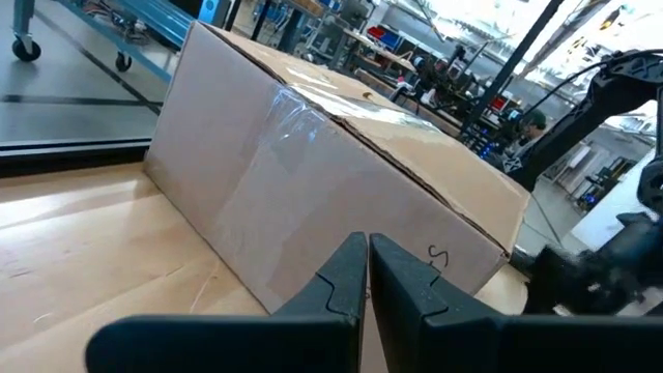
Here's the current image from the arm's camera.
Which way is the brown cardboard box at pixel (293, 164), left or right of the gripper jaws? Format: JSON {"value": "left"}
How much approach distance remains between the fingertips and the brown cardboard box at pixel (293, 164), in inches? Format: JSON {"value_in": 5.7}
